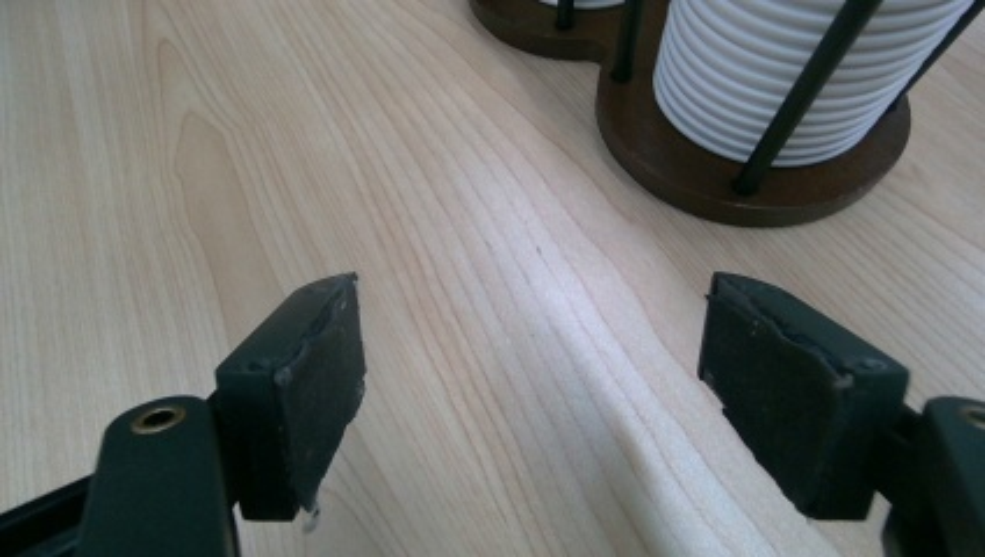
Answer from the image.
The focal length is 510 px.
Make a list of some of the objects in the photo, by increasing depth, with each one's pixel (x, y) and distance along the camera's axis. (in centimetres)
- stack of white cups: [723, 70], 14.8 cm
- brown wooden cup holder: [691, 177], 17.0 cm

